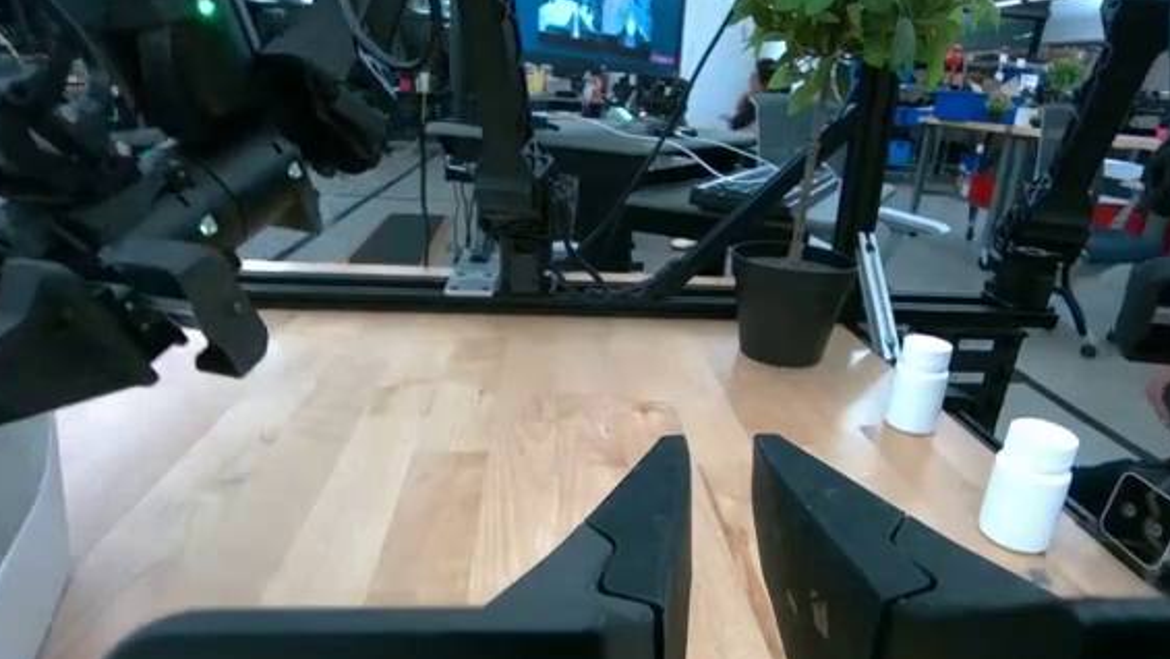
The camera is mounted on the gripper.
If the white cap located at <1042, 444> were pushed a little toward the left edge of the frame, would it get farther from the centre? no
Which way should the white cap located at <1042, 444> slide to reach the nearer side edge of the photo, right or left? right
